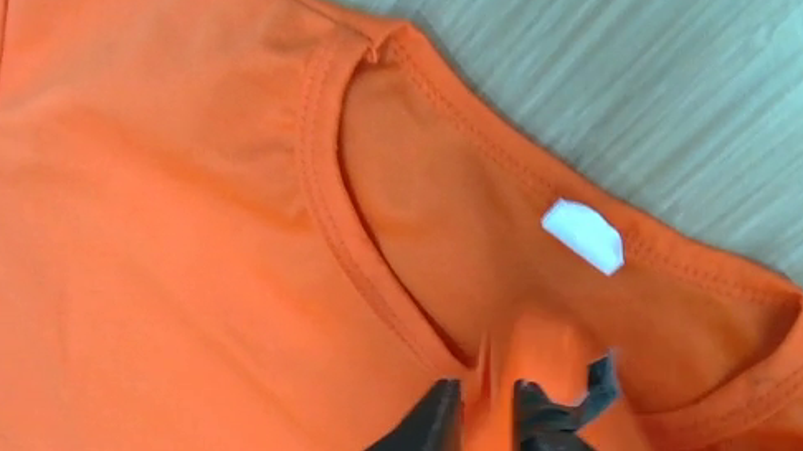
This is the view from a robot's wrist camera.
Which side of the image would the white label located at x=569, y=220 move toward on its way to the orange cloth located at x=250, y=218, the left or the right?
Left
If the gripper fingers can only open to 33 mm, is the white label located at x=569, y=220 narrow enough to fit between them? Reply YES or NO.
YES
